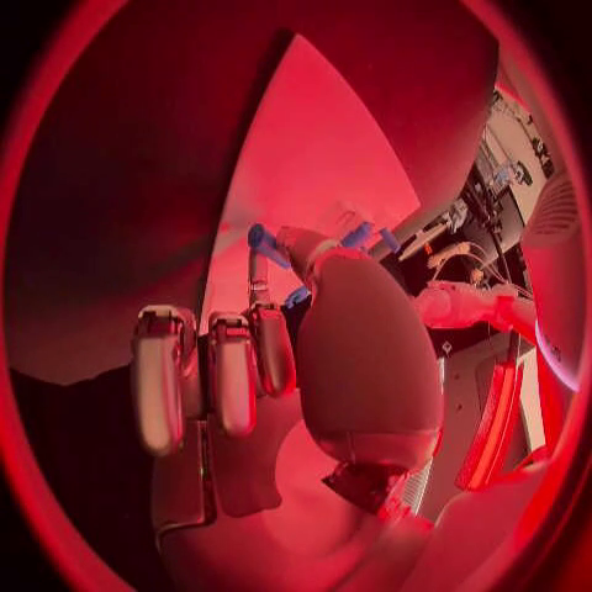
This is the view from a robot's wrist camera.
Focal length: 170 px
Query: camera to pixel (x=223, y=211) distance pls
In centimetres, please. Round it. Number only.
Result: 11
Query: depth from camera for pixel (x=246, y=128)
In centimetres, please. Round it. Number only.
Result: 7
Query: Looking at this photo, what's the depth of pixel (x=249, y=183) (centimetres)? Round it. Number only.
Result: 10
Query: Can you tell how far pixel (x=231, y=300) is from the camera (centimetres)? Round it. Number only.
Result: 23
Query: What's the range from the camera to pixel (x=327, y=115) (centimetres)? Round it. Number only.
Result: 7
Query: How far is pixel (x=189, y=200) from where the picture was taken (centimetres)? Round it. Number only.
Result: 9
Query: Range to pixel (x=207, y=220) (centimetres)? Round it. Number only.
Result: 11
